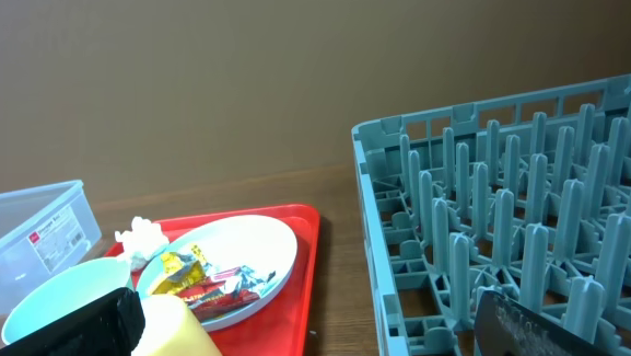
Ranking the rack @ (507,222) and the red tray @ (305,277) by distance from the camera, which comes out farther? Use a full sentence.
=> Ranking the rack @ (507,222) and the red tray @ (305,277) by depth, the farther comes out as the red tray.
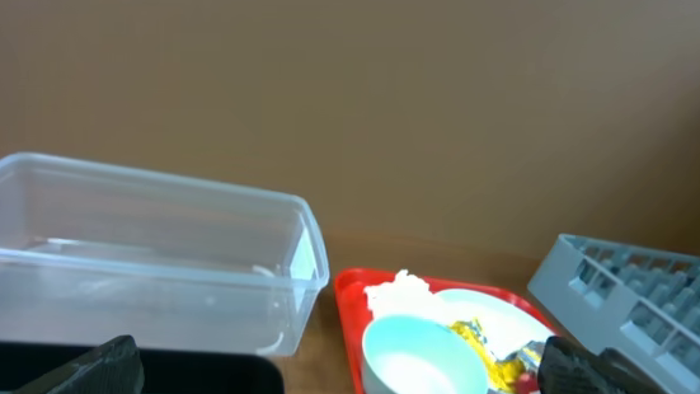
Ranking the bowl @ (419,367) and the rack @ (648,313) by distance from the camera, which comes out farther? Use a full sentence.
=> Ranking the bowl @ (419,367) and the rack @ (648,313) by depth, the farther comes out as the rack.
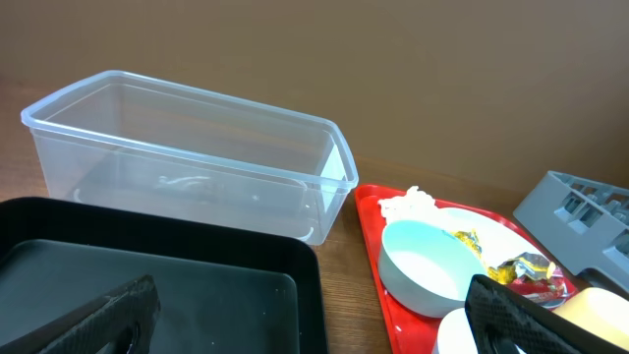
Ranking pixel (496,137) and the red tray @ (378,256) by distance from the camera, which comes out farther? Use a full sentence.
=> Ranking pixel (496,137) and the red tray @ (378,256) by depth, the farther comes out as pixel (496,137).
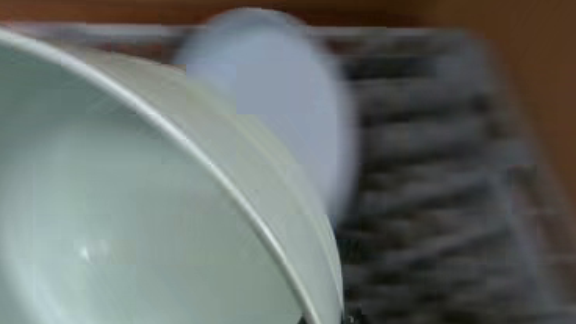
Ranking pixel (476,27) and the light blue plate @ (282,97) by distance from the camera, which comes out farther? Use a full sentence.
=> Ranking pixel (476,27) and the light blue plate @ (282,97) by depth, the farther comes out as pixel (476,27).
